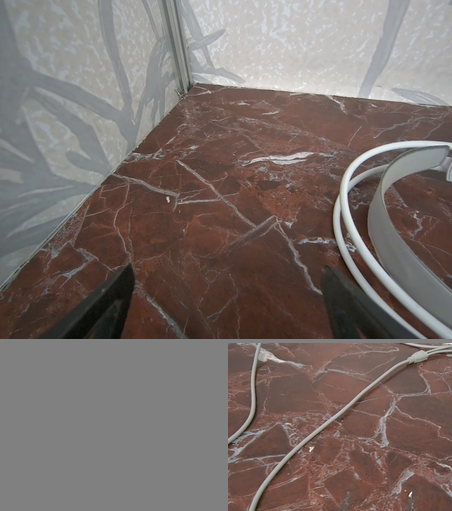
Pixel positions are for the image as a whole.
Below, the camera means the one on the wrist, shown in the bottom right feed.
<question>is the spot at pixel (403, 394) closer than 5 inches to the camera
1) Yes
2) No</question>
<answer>2</answer>
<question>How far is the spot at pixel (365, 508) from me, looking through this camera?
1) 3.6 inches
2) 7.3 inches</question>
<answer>2</answer>
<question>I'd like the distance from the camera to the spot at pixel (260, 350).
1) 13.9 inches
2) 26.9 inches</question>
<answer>1</answer>
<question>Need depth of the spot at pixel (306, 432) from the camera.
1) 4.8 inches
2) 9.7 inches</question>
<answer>2</answer>
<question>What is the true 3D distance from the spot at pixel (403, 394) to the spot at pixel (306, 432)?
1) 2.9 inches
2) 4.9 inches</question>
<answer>2</answer>
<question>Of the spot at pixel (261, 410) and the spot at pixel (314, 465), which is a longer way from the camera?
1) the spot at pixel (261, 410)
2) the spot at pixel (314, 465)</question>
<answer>1</answer>
